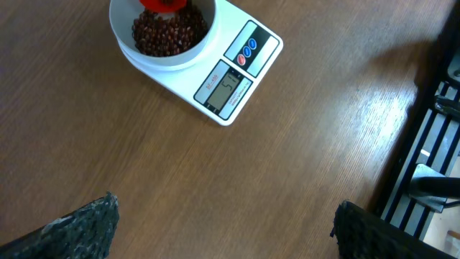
**Depth reading at the white bowl at 122,10? (in mm)**
280

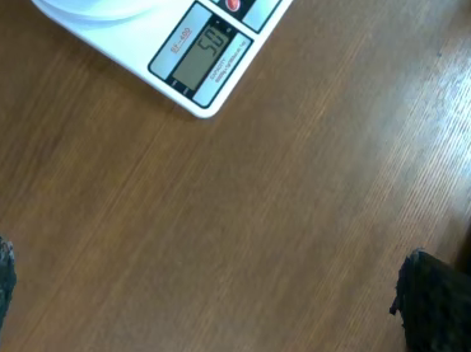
**Depth reading at the scale at 177,15? (in mm)**
318

